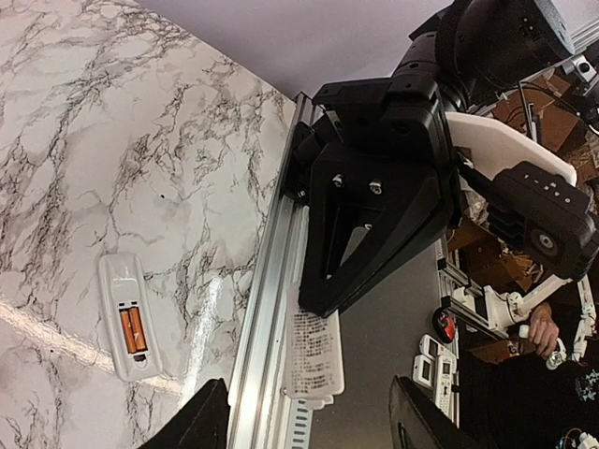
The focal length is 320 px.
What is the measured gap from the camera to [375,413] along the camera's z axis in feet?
1.458

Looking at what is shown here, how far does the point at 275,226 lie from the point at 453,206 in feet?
1.100

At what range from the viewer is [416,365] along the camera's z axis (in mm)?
546

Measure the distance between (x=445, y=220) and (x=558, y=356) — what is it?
0.794m

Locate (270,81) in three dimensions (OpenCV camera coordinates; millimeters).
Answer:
(-80, -337, 657)

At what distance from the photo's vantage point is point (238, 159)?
1.577 feet

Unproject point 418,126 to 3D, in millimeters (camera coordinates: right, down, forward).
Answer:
(44, -41, 114)

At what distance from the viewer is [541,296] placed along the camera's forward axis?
30.32 inches

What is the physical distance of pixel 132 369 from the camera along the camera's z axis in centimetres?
25.3

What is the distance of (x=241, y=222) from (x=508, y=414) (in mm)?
911

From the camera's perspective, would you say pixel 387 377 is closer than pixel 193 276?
No

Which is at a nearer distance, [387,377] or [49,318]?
[49,318]

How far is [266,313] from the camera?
40.3 cm

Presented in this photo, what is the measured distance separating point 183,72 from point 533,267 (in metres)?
3.765

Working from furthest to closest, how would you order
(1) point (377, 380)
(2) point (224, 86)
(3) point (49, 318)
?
(2) point (224, 86) → (1) point (377, 380) → (3) point (49, 318)

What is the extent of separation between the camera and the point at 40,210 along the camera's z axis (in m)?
0.261

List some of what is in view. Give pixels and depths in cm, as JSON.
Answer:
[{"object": "batteries", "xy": [132, 331], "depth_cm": 26.9}, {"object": "metal rail", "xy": [267, 309], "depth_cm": 40.6}]

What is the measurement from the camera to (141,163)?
1.209 ft
